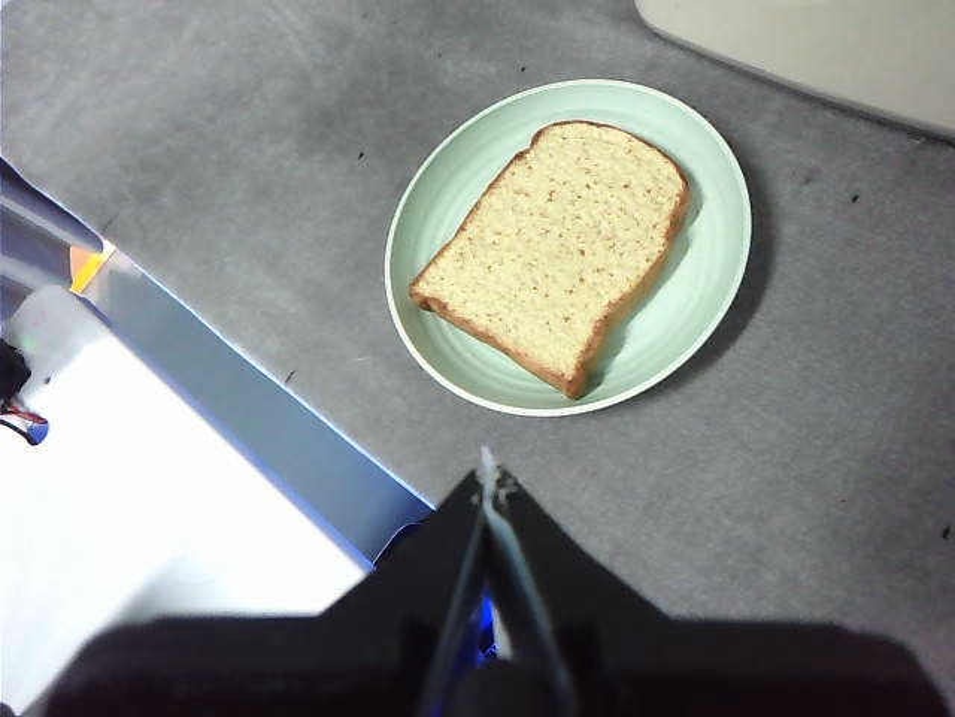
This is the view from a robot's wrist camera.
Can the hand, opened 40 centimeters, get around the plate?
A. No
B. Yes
B
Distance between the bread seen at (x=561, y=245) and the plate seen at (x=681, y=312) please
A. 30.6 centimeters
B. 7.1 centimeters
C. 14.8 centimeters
B
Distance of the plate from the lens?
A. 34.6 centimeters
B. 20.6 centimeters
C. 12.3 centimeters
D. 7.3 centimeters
A
